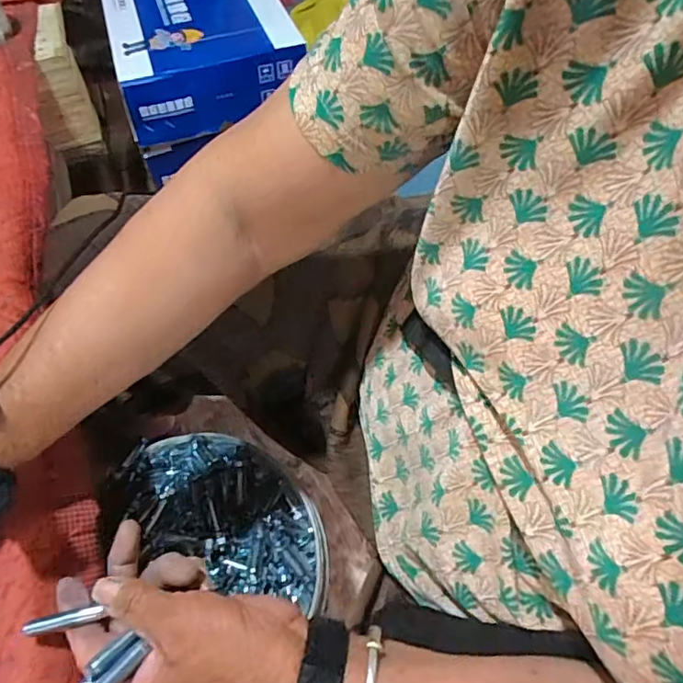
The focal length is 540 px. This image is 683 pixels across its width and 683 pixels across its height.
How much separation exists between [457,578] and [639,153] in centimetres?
25.3

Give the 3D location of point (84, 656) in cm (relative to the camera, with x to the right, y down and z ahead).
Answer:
(-14.3, 17.2, 30.5)

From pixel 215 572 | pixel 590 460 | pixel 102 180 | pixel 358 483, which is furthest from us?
pixel 102 180

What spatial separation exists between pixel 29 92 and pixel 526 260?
59.5 cm

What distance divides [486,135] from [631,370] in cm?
11.6

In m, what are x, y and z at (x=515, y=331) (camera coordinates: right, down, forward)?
(0.084, -0.006, 0.278)

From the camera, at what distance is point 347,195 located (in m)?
0.308

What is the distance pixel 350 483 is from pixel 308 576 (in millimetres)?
164

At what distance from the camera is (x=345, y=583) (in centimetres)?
77.2

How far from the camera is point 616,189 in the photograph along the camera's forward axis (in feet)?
0.758

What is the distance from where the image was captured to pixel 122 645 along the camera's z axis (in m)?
0.291

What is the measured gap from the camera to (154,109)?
2.524 ft

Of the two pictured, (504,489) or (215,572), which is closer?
(504,489)

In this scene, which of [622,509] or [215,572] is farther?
[215,572]

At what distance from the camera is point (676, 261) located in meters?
0.215

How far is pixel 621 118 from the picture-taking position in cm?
21.4

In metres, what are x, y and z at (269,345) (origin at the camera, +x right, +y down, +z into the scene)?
(-0.068, 0.002, 0.501)

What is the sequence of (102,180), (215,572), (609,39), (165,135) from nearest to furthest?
1. (609,39)
2. (215,572)
3. (165,135)
4. (102,180)

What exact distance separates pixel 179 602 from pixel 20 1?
83.3cm

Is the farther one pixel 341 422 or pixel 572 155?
pixel 341 422

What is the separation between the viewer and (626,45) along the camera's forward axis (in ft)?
0.664

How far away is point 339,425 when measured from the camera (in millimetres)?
457

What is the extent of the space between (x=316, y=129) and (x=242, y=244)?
9.8 centimetres
